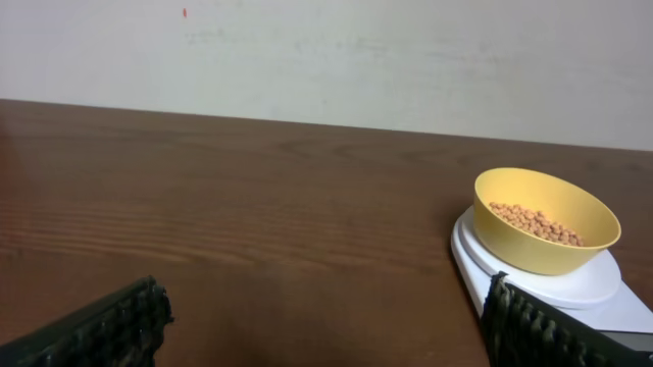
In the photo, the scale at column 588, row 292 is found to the right of the gripper.
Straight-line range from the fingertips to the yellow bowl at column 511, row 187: 12.7 inches.
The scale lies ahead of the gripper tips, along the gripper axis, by 5.3 inches.
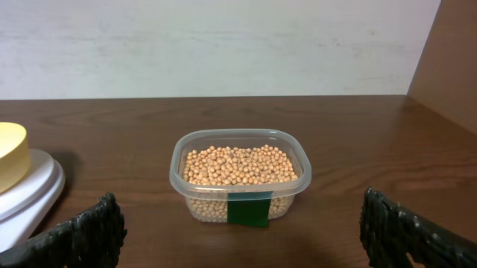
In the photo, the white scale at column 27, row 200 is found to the left of the gripper.
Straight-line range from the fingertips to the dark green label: 7.4 inches.
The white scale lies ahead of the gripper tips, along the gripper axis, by 5.5 inches.
